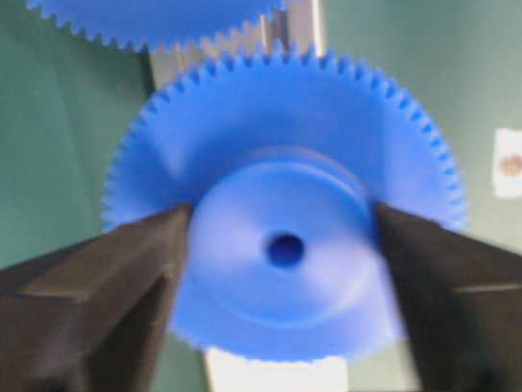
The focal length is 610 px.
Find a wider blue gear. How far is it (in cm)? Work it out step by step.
Position in the image: (281, 143)
Opposite edges: (200, 347), (358, 63)
Apparent span = sqrt((358 - 200)^2 + (347 - 63)^2) = 325 px
Actual span: about 8.1 cm
Depth = focal length * actual span / apparent span = 610 * 8.1 / 325 = 15.2 cm
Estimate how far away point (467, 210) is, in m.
0.280
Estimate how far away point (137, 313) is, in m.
0.136
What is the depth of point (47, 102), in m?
0.253
